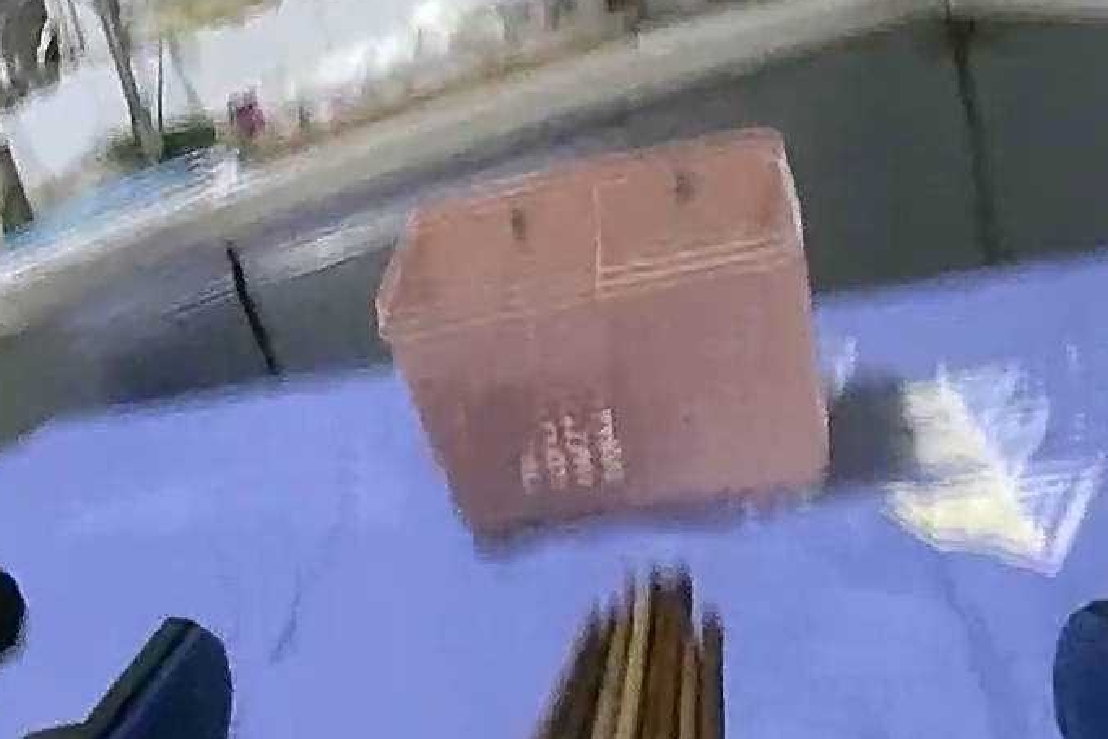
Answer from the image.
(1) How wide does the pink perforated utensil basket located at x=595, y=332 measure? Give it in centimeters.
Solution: 15.7 centimeters
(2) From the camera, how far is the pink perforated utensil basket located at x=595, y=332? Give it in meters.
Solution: 0.373 meters
